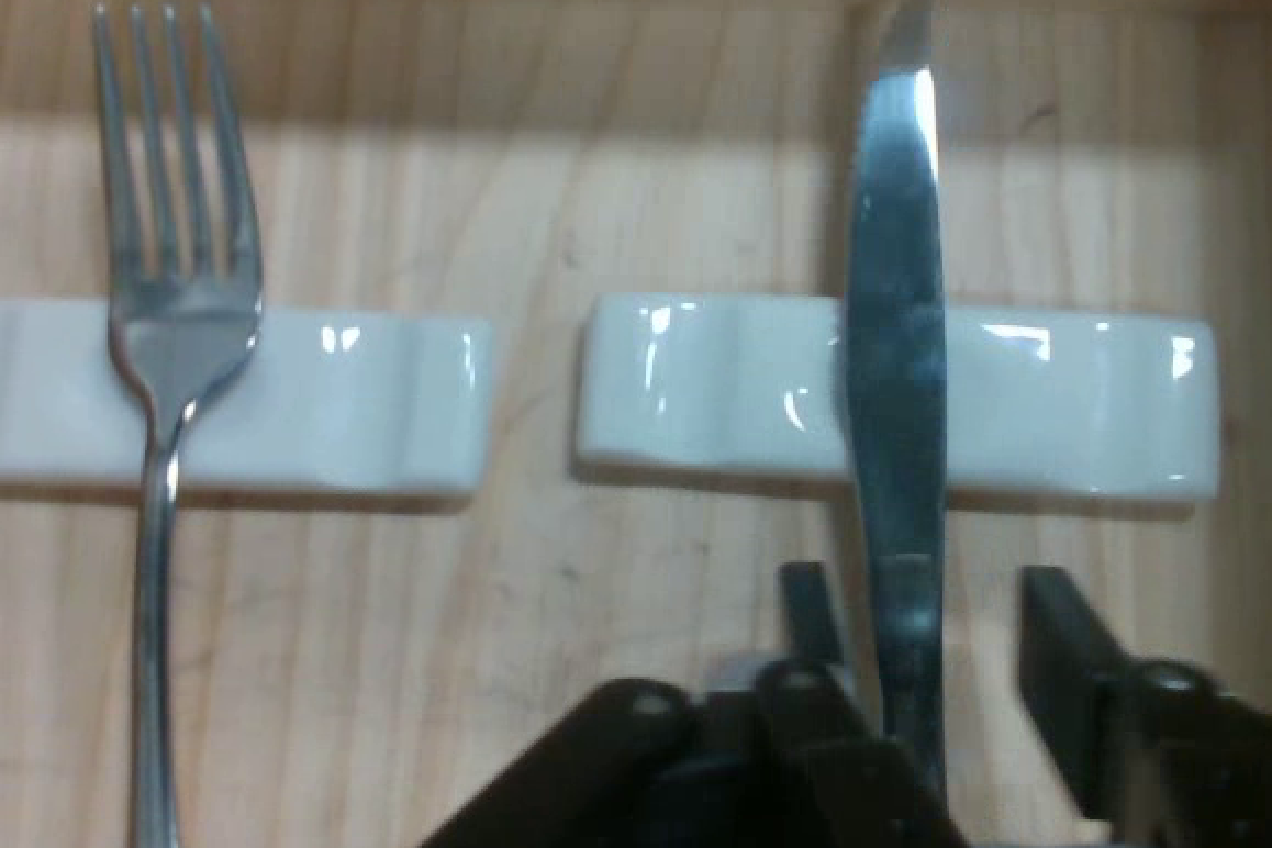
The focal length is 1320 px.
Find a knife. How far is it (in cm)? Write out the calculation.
Position in the image: (899, 356)
Edges: (842, 395), (945, 395)
Size in the image = 945 - 842 = 103 px
Actual size ≈ 1.8 cm
Distance from the camera = focal length · actual size / size in the image = 1320 · 1.8 / 103 = 23.1 cm
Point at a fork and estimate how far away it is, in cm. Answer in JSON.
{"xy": [165, 310], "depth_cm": 23.1}
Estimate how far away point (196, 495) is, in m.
0.23
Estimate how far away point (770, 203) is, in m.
0.24
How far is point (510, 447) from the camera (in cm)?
23.5
